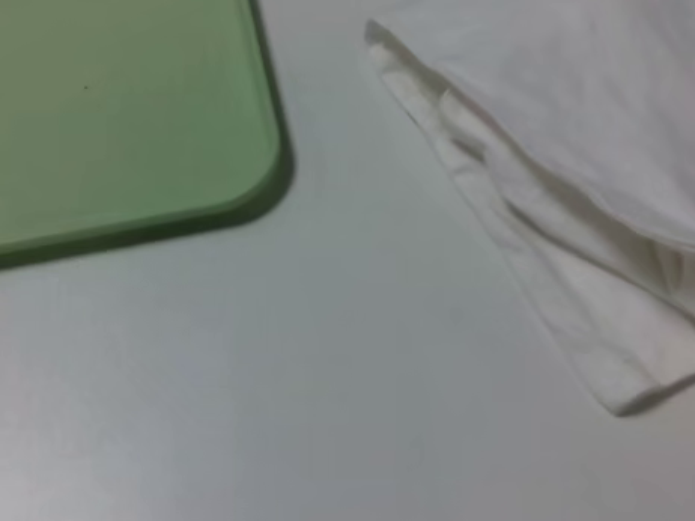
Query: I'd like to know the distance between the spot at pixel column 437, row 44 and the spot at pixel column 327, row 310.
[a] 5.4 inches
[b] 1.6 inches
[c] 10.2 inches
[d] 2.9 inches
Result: [a] 5.4 inches
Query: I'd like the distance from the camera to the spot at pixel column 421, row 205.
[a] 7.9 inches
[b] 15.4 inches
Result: [b] 15.4 inches
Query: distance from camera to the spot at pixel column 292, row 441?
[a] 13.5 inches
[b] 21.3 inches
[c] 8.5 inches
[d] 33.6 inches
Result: [a] 13.5 inches
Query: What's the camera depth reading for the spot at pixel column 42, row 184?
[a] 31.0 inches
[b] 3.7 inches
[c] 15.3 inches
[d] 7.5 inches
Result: [c] 15.3 inches
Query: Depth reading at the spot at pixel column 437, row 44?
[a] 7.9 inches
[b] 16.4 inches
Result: [b] 16.4 inches
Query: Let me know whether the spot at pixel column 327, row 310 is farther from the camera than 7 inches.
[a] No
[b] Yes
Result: [b] Yes
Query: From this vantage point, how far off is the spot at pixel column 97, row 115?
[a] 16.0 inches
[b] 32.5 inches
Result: [a] 16.0 inches
